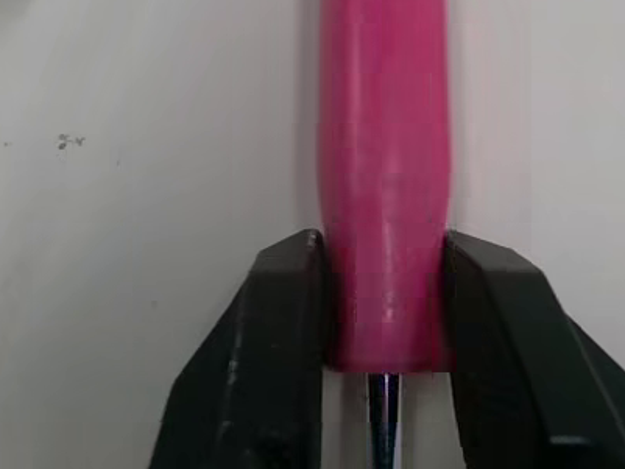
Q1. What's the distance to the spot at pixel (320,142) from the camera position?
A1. About 0.102m

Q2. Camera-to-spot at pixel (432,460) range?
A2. About 0.094m

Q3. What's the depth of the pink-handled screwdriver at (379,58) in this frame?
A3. About 0.095m

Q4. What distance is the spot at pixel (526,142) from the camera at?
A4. About 0.107m

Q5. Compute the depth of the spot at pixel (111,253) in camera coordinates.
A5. About 0.101m

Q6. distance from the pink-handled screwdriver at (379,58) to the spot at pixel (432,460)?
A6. About 0.063m

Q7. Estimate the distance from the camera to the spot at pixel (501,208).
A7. About 0.104m

